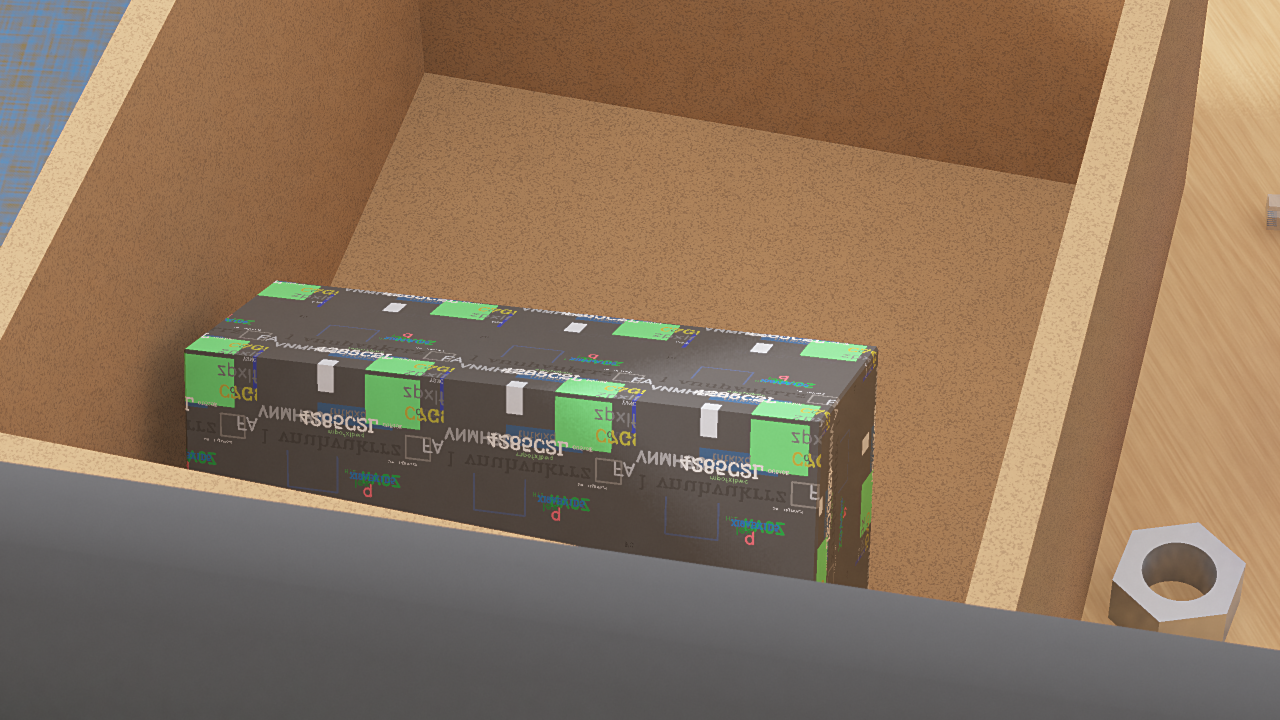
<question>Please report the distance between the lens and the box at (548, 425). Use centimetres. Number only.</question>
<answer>109.1</answer>
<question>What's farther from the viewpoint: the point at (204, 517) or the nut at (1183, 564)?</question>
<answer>nut at (1183, 564)</answer>
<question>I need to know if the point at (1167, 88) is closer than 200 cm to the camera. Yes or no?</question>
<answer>yes</answer>
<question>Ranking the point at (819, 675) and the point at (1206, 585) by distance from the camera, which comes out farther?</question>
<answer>point at (1206, 585)</answer>
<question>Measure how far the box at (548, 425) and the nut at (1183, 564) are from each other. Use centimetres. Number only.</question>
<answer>24.4</answer>
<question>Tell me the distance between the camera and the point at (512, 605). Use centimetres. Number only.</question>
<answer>56.7</answer>
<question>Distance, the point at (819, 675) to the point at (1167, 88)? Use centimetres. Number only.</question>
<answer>61.3</answer>
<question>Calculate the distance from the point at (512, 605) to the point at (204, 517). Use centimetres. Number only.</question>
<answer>5.1</answer>
